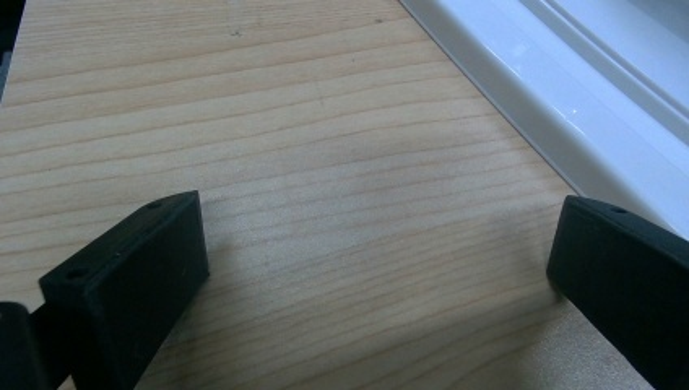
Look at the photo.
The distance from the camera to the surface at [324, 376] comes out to 0.086 m.
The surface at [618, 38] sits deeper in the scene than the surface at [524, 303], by 0.039 m.
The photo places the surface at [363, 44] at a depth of 0.132 m.
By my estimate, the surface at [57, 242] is 0.100 m from the camera.
